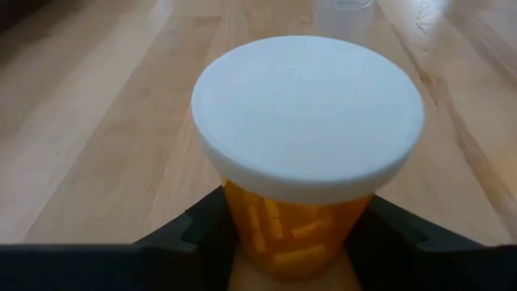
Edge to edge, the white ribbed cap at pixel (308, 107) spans 4.0 cm.
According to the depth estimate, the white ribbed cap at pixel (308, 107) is 4.8 cm from the camera.
